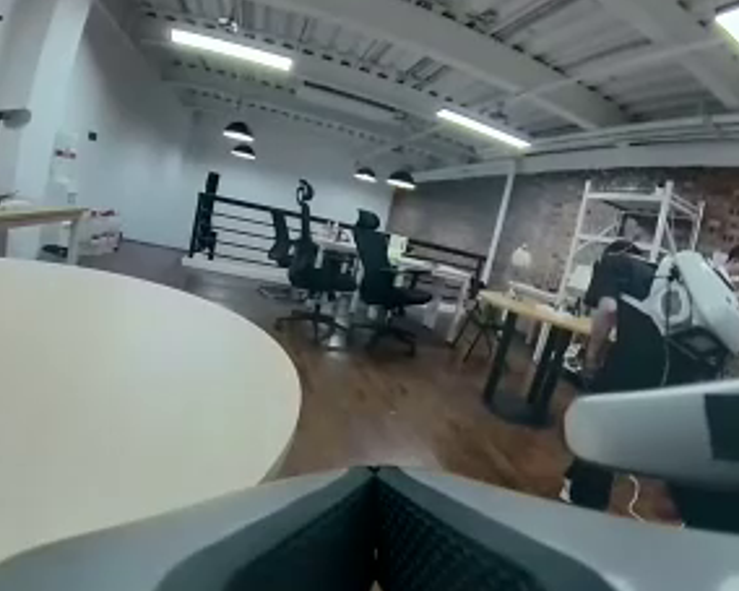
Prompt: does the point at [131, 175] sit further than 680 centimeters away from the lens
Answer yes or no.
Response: no

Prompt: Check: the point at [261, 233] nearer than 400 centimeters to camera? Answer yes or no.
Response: no

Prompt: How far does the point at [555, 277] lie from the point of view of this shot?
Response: I'd estimate 424.8 centimeters.

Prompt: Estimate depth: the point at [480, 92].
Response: Looks like 419.3 centimeters.

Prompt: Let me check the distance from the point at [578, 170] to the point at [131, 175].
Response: About 549.7 centimeters, straight-line.

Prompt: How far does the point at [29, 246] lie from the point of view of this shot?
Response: The point at [29, 246] sits about 245.2 centimeters away.

